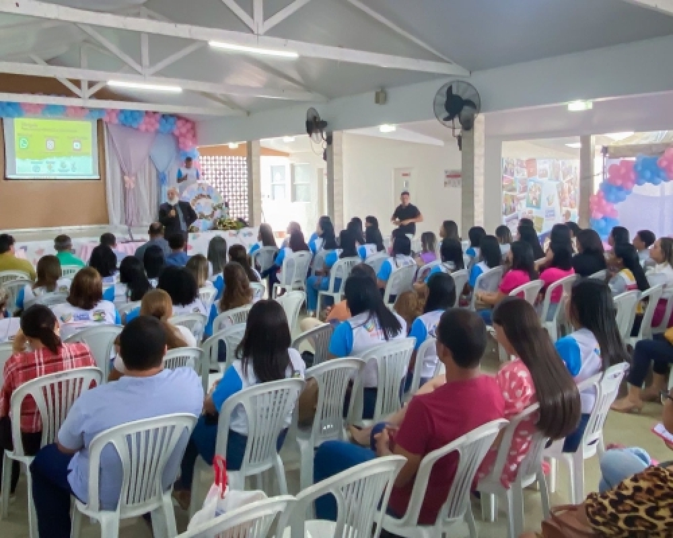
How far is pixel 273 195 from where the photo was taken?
17.3 meters

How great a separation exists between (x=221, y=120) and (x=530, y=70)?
24.0 feet

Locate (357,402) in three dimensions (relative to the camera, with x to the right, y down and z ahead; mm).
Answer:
(96, 627, 3137)

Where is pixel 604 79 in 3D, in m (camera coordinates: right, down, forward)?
(2.75, -1.95, 6.86)

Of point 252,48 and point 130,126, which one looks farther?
point 130,126

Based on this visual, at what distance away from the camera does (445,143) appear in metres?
12.7

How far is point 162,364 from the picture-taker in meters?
2.55

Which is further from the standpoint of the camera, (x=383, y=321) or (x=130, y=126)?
(x=130, y=126)

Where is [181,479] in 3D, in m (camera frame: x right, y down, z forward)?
(-0.68, 0.93, 2.95)

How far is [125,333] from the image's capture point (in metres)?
2.31

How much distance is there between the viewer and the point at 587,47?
6.88 metres

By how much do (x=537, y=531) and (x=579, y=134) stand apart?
810 cm

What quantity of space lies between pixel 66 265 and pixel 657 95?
690 centimetres

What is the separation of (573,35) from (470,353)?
553 cm

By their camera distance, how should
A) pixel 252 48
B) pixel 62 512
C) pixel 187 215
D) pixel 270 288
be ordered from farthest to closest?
pixel 187 215 → pixel 270 288 → pixel 252 48 → pixel 62 512

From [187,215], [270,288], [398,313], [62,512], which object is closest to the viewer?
[62,512]

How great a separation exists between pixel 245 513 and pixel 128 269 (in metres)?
3.31

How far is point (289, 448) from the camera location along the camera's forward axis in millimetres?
2957

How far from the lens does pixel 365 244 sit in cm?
732

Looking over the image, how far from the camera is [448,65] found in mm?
8000

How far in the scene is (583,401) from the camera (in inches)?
104

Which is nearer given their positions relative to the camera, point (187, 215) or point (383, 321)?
point (383, 321)

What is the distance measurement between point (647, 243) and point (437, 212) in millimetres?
7091
